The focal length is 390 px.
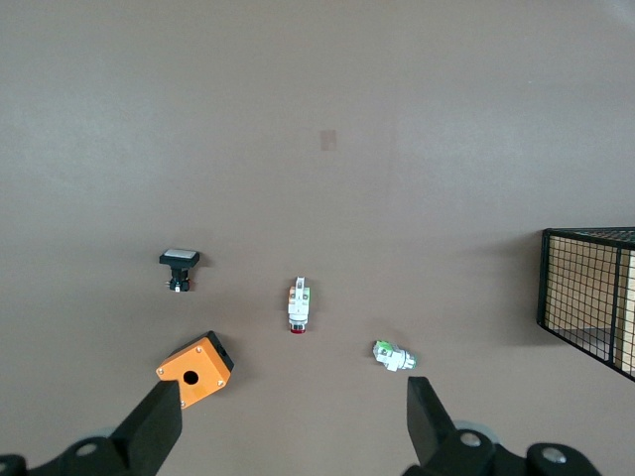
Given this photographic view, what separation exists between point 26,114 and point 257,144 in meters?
0.34

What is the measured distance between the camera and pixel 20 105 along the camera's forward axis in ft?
1.81

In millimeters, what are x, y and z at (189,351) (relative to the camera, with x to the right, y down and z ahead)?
(-187, 155, 543)

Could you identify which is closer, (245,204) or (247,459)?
(245,204)

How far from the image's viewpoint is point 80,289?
0.59 m

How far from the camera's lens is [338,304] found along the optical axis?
0.60 m

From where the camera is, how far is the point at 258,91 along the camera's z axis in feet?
1.82

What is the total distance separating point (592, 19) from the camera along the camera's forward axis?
1.809ft

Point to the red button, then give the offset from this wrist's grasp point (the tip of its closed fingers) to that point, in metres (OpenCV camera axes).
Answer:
[300,306], offset (-0.020, 0.032, 0.397)

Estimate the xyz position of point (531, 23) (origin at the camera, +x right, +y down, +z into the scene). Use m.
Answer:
(0.304, -0.316, 0.550)

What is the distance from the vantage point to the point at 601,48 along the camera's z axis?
557 millimetres

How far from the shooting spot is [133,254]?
1.922 ft

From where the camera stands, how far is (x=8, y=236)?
0.58 m

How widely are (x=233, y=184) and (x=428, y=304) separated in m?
0.35

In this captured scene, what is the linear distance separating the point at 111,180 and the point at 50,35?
0.22 meters

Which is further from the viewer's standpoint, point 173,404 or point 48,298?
point 48,298

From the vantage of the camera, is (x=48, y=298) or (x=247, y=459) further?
(x=247, y=459)

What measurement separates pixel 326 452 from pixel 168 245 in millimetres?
425
